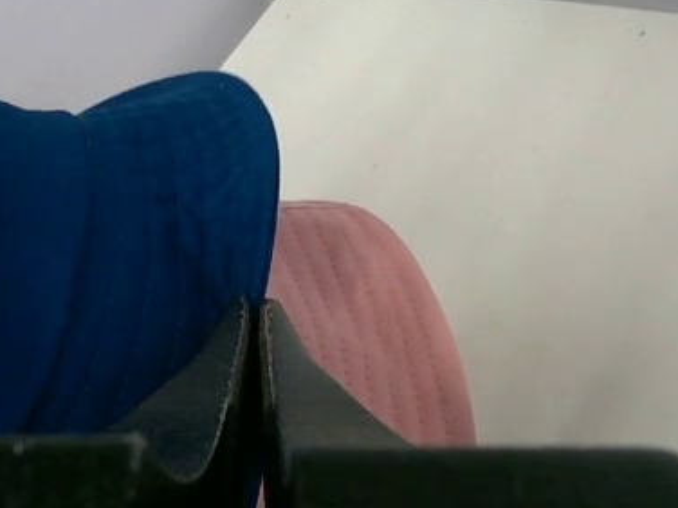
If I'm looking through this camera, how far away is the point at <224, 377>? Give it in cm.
9.9 cm
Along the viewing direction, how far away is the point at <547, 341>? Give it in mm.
520 mm
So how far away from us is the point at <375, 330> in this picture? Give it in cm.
18.7 cm
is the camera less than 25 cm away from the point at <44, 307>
Yes
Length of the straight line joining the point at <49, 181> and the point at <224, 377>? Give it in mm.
74 mm
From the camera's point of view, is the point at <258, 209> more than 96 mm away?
Yes
